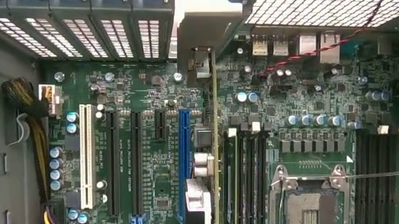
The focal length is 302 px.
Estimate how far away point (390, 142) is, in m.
0.275
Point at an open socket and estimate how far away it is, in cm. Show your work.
Pixel: (311, 218)
Endpoints: (268, 216), (349, 216)
Apparent span = 349 - 268 = 81 px
Real span ~ 7.8 cm
Distance from the camera = focal length * real span / apparent span = 302 * 7.8 / 81 = 29.1 cm
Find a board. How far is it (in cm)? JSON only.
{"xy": [147, 95], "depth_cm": 26.1}
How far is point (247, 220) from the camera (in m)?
0.269
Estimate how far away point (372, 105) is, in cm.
27.8
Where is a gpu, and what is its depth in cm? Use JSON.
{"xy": [198, 213], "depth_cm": 13.2}
